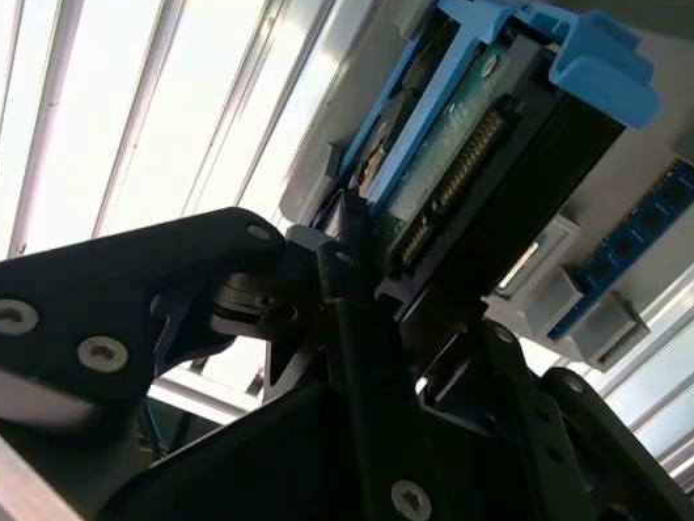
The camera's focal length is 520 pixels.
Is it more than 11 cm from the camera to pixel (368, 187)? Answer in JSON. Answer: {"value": true}
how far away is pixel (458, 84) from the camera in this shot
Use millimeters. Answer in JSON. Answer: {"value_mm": 124}
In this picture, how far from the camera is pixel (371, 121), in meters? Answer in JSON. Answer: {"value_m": 0.222}
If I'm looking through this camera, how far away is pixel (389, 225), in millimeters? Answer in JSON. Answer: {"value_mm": 135}
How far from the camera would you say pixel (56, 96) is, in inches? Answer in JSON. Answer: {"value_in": 10.0}
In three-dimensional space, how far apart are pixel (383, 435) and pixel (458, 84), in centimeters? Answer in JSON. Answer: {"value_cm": 8.7}
